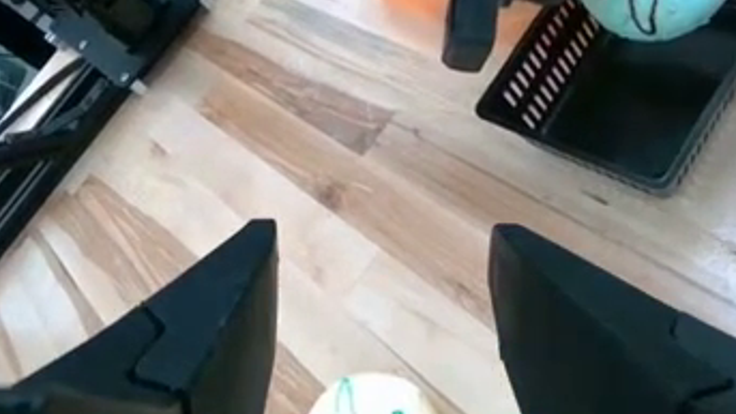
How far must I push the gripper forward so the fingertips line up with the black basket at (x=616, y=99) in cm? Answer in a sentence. I'd say 29.6 cm.
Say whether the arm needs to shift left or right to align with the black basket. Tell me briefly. Easy: right.
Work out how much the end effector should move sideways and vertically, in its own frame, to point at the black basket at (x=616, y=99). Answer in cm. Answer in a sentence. Go 16.3 cm to the right and 7.0 cm down.
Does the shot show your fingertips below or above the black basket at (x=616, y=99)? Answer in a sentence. The fingertips appear below the black basket at (x=616, y=99) in the shot.
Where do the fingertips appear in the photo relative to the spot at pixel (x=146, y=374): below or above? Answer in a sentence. The fingertips appear above the spot at pixel (x=146, y=374) in the photo.
